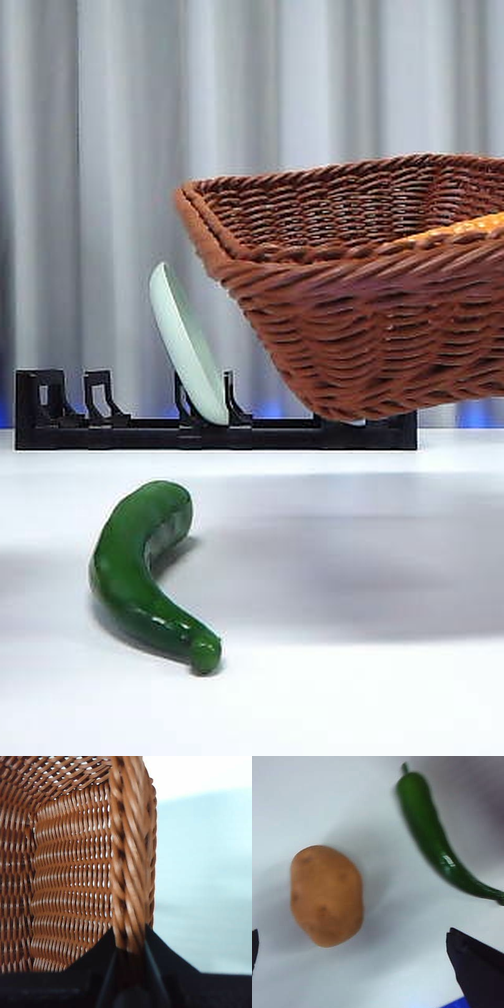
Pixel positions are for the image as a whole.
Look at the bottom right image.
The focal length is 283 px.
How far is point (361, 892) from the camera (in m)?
0.24
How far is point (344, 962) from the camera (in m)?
0.27
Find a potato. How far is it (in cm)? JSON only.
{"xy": [326, 894], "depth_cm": 21.7}
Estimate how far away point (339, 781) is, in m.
0.31
